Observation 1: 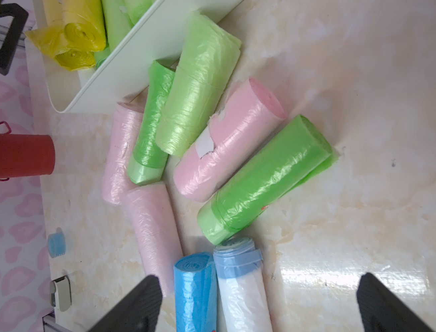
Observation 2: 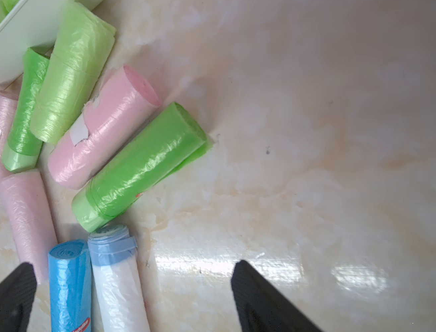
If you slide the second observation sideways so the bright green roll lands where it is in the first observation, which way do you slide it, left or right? right
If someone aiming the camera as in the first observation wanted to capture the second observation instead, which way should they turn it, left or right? right
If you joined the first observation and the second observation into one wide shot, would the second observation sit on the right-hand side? yes
